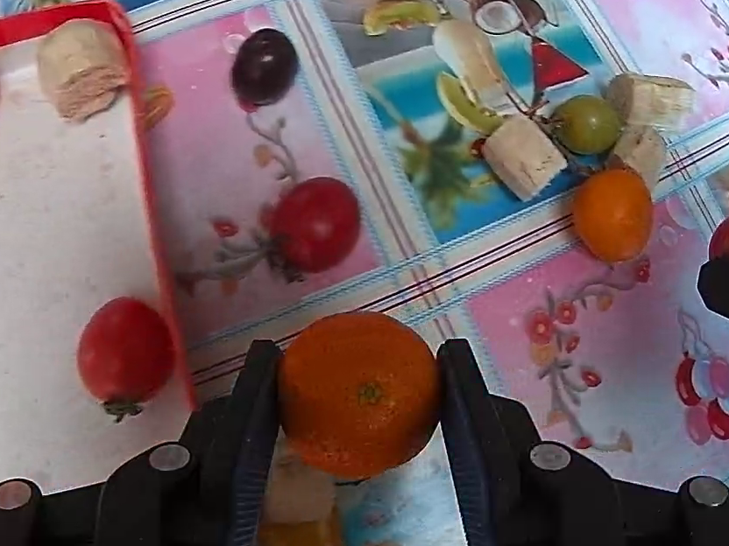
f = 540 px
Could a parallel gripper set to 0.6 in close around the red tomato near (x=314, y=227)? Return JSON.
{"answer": false}
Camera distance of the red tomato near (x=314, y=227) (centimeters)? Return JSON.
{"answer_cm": 17.1}
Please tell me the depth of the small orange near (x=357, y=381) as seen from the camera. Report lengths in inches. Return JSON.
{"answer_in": 4.0}
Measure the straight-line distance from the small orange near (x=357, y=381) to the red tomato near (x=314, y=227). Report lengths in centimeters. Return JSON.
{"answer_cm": 7.7}
